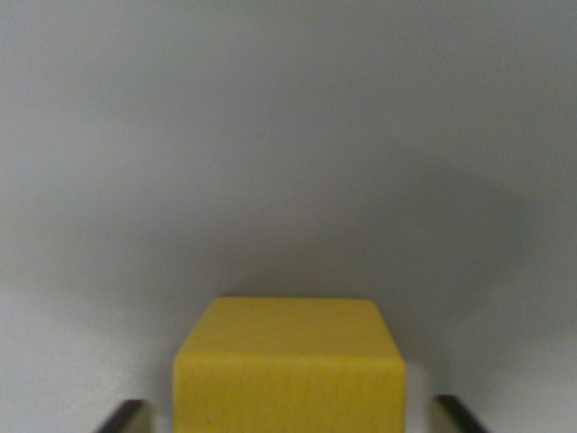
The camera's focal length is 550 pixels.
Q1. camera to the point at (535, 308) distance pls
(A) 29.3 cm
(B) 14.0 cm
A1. B

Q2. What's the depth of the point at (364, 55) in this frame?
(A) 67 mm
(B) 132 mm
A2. B

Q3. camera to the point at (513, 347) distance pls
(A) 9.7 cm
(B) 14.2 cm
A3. B

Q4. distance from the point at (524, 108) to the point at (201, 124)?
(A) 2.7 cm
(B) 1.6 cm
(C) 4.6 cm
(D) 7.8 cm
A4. D

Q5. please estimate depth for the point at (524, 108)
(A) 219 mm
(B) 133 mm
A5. B

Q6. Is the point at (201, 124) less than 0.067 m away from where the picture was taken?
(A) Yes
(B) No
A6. B

